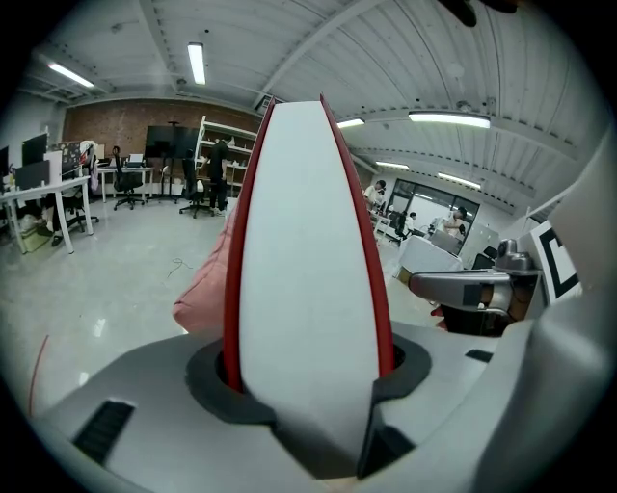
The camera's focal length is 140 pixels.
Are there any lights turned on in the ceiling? Yes, several are on.
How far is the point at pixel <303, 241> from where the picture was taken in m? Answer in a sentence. The point at pixel <303, 241> has a depth from the camera of 0.06 meters.
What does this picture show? A wide-angle view of an office or workshop with desks, chairs and people in the background, and a tall white object with red edges standing up close in the middle.
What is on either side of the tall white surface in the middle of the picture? A red strip runs along each side of the white surface.
